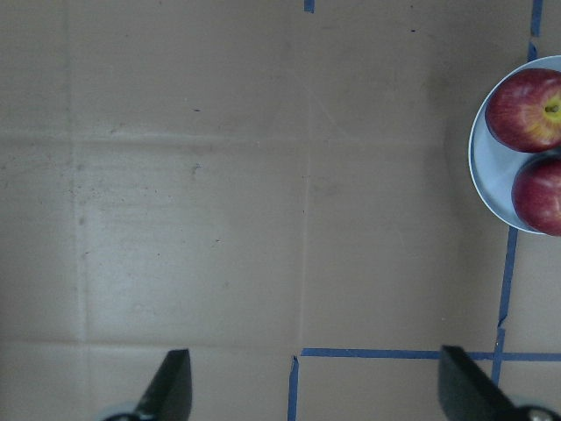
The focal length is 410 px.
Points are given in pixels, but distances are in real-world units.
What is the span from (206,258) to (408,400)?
291 mm

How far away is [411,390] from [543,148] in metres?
0.301

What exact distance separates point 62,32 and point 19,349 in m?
0.352

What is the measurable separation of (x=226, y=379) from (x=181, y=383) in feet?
1.195

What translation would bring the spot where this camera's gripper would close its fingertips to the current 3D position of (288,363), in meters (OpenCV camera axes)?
(-0.004, 0.117, 0.309)

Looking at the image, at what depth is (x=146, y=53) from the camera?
41.6 cm

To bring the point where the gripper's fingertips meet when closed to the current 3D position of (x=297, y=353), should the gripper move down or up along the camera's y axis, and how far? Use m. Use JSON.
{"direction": "down", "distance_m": 0.104}

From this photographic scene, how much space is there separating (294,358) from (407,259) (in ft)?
0.559

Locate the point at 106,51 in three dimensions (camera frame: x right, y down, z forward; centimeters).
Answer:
(-17.9, -16.4, 41.5)

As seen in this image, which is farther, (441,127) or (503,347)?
(503,347)

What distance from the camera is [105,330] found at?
46.0cm

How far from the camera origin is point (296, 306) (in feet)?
1.503

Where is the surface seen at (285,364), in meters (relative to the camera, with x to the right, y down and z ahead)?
(0.004, 0.176, 0.469)

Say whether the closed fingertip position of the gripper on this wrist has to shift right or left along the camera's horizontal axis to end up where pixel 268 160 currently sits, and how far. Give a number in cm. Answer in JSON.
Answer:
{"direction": "left", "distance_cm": 2.6}

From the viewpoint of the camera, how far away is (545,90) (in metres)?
0.356

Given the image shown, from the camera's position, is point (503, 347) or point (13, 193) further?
point (503, 347)

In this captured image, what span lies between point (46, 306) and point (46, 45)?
281 mm

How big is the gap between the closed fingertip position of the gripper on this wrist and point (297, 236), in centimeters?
28.7

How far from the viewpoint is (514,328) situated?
1.524 feet

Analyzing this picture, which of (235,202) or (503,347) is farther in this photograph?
(503,347)

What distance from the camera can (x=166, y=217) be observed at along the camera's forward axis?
441 millimetres

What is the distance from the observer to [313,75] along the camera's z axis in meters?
0.420

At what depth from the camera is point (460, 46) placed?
41.6 cm

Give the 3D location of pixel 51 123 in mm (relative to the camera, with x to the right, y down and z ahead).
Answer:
(-241, -93, 425)

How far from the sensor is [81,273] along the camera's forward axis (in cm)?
44.9
